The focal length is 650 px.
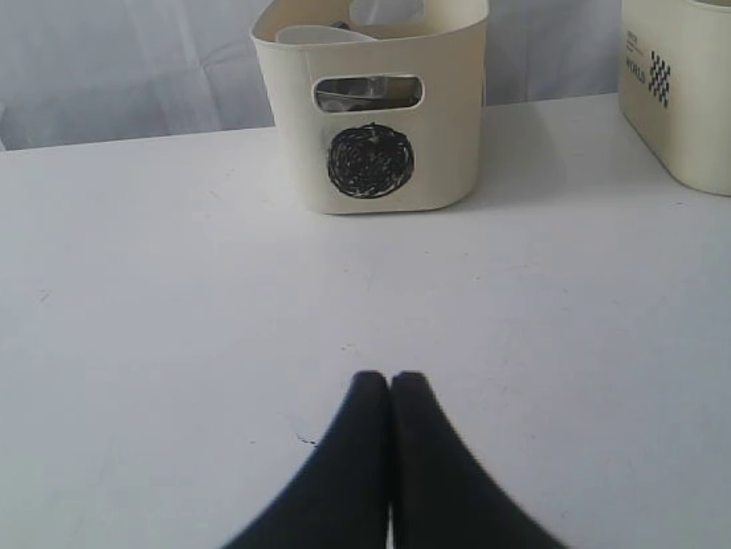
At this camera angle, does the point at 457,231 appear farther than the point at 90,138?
No

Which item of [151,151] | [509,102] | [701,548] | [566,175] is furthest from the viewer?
[509,102]

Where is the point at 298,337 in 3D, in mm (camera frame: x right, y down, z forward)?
(-42, 39, 410)

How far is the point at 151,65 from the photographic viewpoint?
74.5 cm

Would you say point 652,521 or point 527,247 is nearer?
point 652,521

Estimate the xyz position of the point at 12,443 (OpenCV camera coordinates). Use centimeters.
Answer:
(-18.9, 9.0, 36.1)

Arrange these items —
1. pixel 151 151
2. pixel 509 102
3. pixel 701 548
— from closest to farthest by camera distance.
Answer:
1. pixel 701 548
2. pixel 151 151
3. pixel 509 102

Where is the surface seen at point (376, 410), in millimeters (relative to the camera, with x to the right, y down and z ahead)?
(2, 21, 100)

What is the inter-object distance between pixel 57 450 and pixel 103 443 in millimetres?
24

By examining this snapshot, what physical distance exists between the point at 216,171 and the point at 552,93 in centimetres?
40.3

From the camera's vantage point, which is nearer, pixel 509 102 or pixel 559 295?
pixel 559 295

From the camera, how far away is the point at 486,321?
404mm

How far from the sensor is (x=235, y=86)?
2.484ft

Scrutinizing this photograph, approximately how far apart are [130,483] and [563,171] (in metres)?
0.413

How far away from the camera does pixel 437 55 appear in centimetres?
43.2

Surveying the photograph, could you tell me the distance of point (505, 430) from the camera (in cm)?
33.1

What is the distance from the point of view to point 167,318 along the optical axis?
442 millimetres

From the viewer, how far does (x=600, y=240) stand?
46.5cm

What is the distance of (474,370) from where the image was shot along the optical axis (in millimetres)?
369

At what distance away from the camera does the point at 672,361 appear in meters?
0.360

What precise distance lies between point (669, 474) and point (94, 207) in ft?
1.655

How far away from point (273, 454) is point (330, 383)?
54mm

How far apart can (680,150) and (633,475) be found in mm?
300
